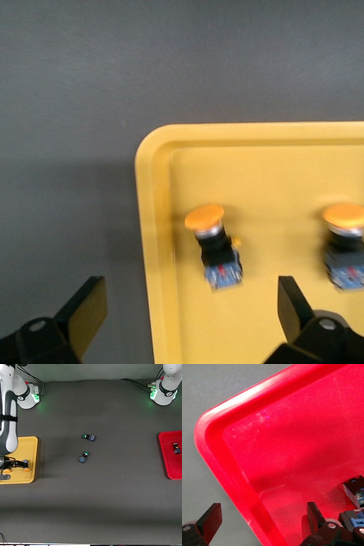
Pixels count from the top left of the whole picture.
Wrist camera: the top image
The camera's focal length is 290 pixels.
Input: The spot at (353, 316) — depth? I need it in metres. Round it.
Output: 0.31 m, roughly.
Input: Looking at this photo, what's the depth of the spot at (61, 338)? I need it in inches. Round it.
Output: Approximately 4 in.
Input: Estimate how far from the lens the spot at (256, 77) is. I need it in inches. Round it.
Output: Estimated at 10 in.
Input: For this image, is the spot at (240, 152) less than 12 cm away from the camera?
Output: No
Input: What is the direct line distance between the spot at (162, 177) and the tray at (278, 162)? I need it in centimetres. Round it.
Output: Close to 11 cm.
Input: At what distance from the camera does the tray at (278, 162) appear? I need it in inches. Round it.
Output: It's roughly 11 in from the lens.
